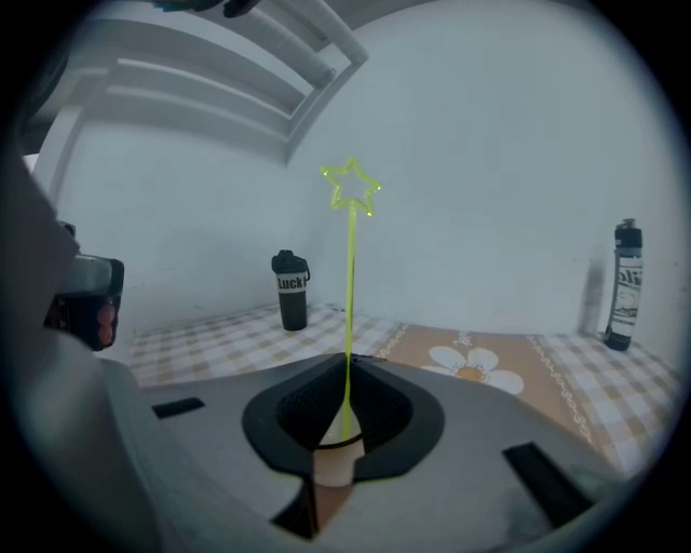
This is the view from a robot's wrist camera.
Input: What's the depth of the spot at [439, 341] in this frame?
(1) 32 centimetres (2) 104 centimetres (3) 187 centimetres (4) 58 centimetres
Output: (1)
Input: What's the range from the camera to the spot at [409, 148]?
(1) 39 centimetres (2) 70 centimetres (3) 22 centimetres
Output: (1)
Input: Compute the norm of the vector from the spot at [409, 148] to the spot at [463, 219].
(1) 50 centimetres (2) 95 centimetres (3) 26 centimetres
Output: (3)
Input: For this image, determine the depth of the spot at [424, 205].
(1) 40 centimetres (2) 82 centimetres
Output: (1)
